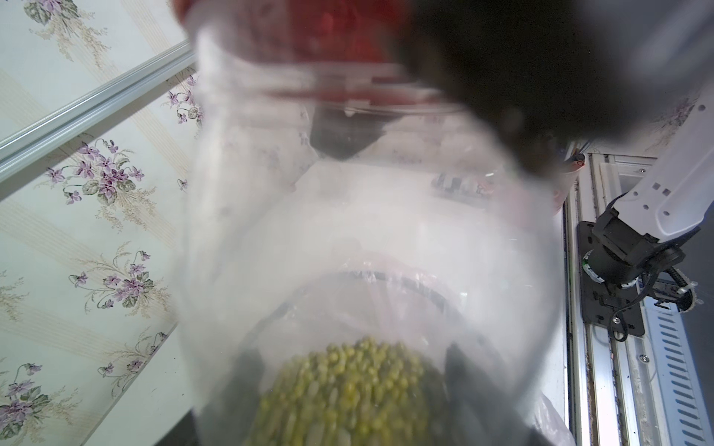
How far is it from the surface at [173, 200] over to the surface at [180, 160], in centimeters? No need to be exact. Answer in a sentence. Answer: The surface at [180, 160] lies at a distance from the surface at [173, 200] of about 8 cm.
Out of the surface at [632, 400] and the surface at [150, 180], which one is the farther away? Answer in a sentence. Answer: When the surface at [632, 400] and the surface at [150, 180] are compared by camera distance, the farther is the surface at [150, 180].
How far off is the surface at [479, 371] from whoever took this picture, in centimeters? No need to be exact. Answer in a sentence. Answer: The depth of the surface at [479, 371] is 7 cm.
